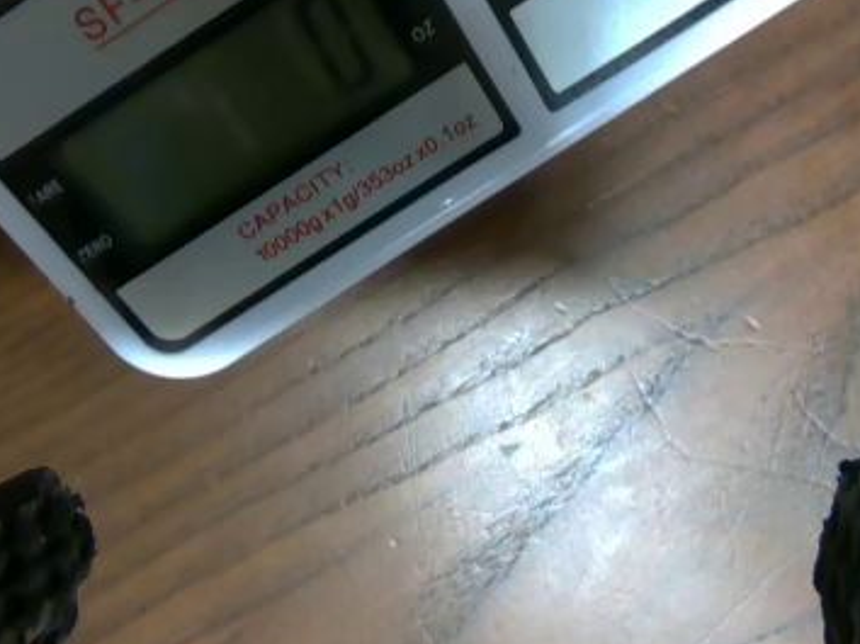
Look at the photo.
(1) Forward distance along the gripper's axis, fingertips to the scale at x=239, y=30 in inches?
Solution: I'd say 2 inches.
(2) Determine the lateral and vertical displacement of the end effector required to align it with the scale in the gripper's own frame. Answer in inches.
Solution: That's 1 inch left and 2 inches up.
